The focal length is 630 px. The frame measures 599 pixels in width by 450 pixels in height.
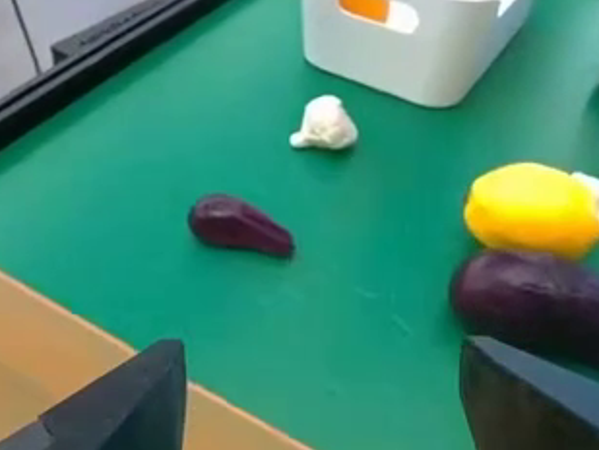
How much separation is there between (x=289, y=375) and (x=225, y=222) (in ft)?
0.302

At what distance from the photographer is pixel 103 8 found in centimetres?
265.8

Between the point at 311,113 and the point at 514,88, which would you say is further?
the point at 514,88

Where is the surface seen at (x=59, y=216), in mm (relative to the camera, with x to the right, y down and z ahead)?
(-140, -5, 359)

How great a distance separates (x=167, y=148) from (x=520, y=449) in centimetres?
35.5

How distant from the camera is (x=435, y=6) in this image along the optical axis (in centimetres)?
40.8

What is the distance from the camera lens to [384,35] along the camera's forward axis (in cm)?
43.8

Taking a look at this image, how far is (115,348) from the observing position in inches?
8.60

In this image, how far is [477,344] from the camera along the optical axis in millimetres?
102

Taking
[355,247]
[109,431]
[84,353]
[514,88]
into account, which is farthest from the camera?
[514,88]

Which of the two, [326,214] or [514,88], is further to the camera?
[514,88]

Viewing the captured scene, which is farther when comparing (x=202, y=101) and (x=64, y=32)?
(x=64, y=32)

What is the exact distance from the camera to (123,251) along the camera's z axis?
34.3cm

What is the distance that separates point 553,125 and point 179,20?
0.301 metres

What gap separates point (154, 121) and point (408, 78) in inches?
7.03

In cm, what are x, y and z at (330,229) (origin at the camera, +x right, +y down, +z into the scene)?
(1.7, 0.3, 36.5)

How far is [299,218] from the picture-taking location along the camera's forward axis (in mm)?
371

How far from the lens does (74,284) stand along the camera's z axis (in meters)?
0.323

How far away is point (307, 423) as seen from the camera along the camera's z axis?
0.275 metres

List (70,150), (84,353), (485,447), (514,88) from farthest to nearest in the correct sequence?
1. (514,88)
2. (70,150)
3. (84,353)
4. (485,447)

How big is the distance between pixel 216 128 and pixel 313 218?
0.350 feet

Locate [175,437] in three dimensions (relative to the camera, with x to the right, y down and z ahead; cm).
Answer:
(-2.0, 3.4, 9.7)

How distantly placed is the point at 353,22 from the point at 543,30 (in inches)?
8.28
